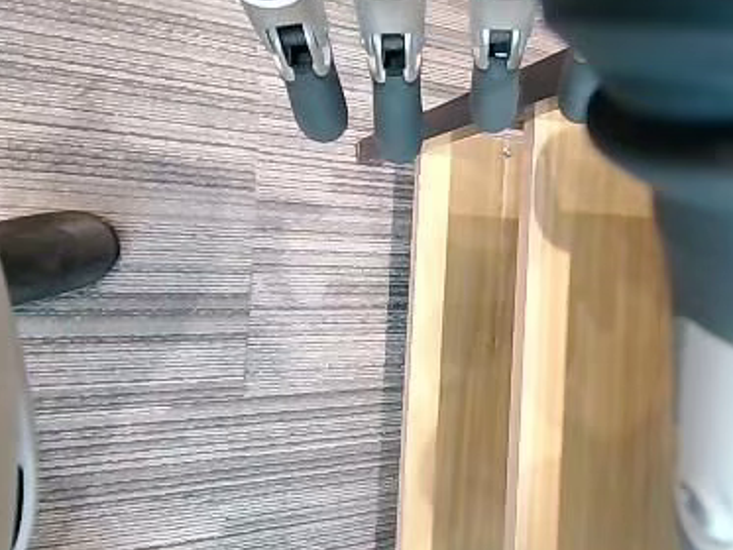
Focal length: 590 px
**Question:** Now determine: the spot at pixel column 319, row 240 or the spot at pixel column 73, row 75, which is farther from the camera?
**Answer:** spot at pixel column 319, row 240

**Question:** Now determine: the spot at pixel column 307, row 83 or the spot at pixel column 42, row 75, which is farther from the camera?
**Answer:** spot at pixel column 42, row 75

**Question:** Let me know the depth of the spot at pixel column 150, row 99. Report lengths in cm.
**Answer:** 51.4

